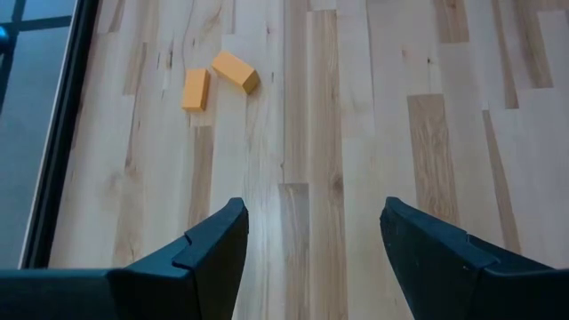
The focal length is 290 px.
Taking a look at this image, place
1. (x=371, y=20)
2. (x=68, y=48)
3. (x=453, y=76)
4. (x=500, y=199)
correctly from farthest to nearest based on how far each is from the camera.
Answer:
(x=68, y=48) > (x=371, y=20) > (x=453, y=76) > (x=500, y=199)

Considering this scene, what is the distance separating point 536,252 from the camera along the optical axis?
0.32 m

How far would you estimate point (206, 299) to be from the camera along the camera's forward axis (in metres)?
0.07

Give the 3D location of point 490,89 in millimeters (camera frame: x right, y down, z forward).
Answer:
(263, -95, 368)

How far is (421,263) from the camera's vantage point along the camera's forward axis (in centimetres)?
7.8

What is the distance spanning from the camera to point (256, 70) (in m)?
0.42

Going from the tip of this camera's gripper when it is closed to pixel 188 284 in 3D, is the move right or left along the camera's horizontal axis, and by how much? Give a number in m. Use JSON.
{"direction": "left", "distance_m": 0.030}

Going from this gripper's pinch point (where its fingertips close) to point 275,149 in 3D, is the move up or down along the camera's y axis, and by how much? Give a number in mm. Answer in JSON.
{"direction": "up", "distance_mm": 37}

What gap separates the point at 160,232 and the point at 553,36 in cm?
57.8

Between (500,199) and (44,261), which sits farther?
(44,261)

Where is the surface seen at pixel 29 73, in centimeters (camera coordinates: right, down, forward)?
(-47.0, -16.4, 52.1)

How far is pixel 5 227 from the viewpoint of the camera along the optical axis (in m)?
0.44

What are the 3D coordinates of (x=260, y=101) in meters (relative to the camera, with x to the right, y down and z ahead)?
(-0.038, -0.086, 0.408)

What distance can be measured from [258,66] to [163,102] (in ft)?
0.50

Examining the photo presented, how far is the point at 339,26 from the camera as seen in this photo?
16.51 inches

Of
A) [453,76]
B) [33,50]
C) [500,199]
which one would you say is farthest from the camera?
[33,50]

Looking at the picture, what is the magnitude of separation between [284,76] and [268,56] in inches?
1.67

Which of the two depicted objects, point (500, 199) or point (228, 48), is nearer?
point (500, 199)

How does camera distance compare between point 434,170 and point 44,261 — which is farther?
point 44,261

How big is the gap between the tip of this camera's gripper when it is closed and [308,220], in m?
0.26

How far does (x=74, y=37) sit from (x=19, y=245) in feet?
1.09

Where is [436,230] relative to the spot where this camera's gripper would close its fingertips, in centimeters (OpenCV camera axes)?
(3.0, -0.1, -3.4)

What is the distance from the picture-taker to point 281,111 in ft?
1.31

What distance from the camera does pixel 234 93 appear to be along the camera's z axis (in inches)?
16.37

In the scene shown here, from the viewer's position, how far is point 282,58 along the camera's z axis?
1.377ft

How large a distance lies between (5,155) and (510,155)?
0.77 m

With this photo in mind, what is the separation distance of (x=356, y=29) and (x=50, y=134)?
0.47 metres
